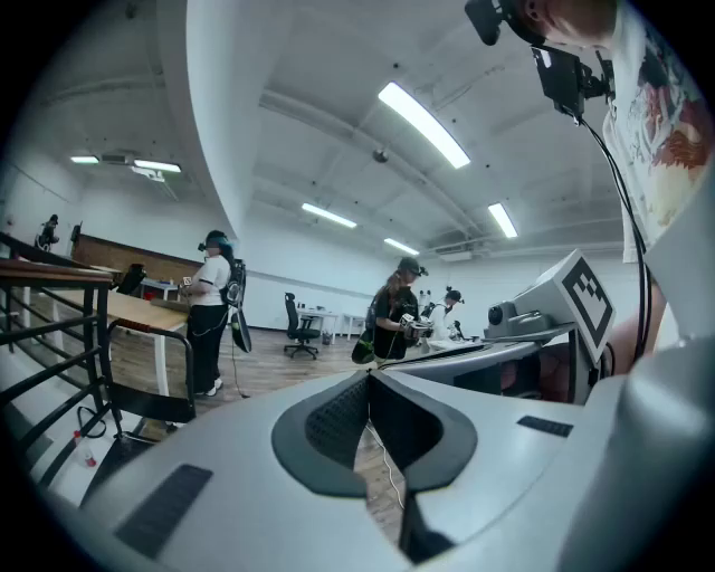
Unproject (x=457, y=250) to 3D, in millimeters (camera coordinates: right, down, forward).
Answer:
(2621, -992, 4269)

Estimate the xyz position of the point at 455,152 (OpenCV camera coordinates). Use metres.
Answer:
(0.991, -1.439, 1.392)

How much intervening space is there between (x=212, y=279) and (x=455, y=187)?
12.647ft

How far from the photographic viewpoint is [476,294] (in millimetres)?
4137

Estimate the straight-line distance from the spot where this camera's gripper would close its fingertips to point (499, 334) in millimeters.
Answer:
120

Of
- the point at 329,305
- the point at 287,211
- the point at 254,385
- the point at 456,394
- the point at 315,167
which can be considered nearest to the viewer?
the point at 456,394

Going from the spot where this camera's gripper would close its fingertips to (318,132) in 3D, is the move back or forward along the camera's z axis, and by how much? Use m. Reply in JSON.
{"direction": "forward", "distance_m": 1.776}

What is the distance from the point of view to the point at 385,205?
142.61 inches

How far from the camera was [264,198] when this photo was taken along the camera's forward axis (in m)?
3.494

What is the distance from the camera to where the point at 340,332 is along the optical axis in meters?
5.048

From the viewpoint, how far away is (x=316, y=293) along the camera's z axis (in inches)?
185.91

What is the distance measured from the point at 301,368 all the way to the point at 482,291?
15.191 feet

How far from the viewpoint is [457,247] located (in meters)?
4.302

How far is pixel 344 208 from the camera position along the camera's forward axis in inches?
146.03

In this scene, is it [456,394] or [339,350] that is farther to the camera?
[339,350]

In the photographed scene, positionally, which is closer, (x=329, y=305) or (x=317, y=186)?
(x=317, y=186)

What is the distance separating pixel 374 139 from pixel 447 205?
6.585ft

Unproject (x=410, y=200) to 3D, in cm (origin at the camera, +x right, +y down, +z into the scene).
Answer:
(102.8, -185.1, 332.7)

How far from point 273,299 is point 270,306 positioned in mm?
186

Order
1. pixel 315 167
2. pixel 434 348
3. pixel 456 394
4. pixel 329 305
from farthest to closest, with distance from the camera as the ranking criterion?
pixel 329 305, pixel 315 167, pixel 434 348, pixel 456 394

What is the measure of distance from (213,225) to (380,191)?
4.025m

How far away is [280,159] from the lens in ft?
8.392

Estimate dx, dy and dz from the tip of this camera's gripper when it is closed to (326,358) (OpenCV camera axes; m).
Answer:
(-0.683, 1.298, 2.902)

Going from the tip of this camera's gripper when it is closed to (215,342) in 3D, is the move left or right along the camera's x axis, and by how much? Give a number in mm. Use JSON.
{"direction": "left", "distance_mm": 1365}

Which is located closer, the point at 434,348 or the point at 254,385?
the point at 254,385

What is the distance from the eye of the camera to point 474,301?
4.152 metres

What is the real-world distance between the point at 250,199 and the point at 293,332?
10.828ft
